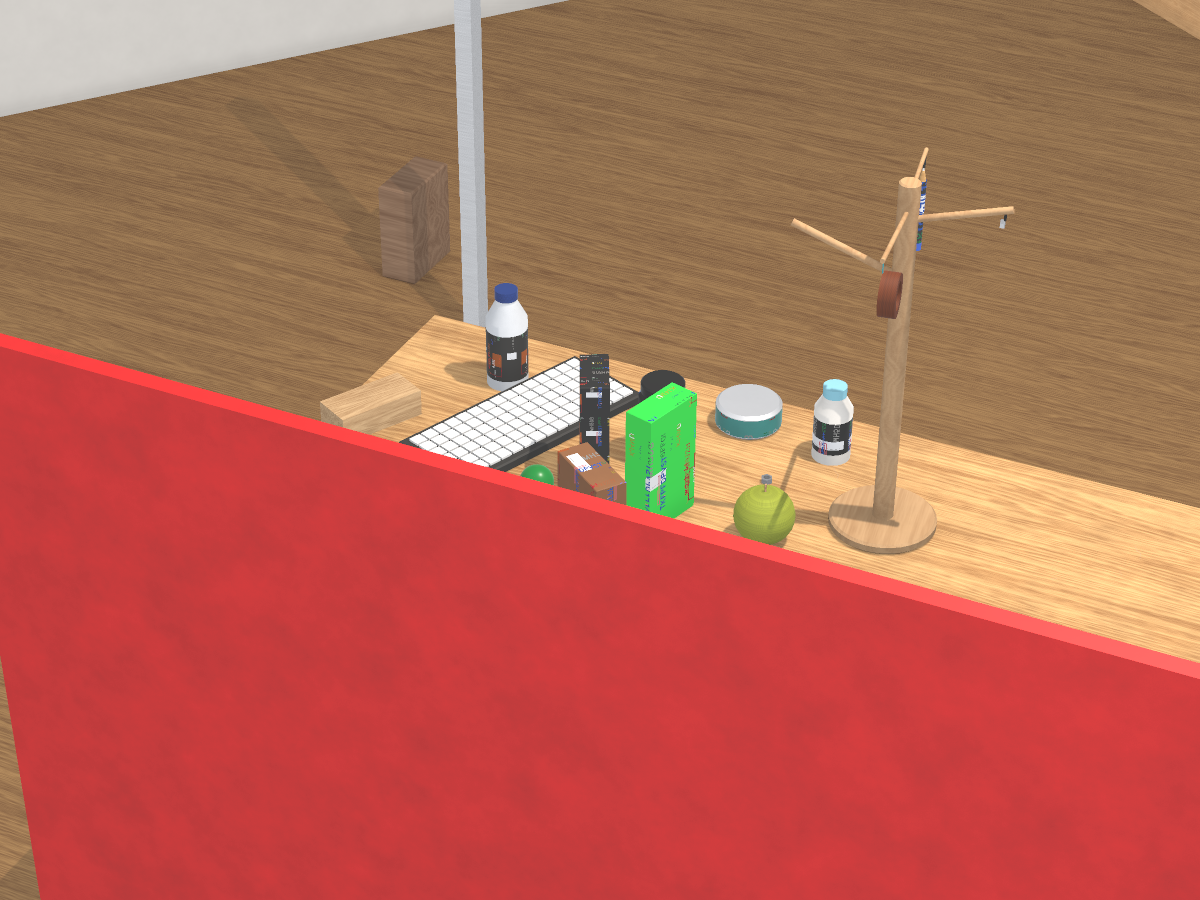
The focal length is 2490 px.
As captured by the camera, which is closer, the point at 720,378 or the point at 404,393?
the point at 404,393

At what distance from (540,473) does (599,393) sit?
128 millimetres

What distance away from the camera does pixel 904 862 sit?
88.14 inches

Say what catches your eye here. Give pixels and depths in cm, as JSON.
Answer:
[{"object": "keyboard", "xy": [518, 420], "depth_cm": 315.8}]

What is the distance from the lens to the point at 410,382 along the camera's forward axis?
125.79 inches

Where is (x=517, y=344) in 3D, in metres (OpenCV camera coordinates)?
(-0.106, -0.136, 3.210)

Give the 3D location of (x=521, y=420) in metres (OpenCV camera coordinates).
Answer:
(-0.100, -0.037, 3.162)

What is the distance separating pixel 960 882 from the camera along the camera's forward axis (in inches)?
87.46

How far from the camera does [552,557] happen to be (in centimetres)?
223.6

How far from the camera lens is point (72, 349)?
4851 mm

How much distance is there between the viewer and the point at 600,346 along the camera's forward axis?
191.70 inches

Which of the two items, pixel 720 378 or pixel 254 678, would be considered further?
pixel 720 378

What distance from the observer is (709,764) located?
2.282 metres

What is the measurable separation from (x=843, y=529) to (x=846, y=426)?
6.55 inches

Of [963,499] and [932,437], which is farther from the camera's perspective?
[932,437]

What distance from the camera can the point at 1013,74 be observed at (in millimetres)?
5900

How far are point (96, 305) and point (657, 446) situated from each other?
2352 mm

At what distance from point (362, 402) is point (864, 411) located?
172.0cm
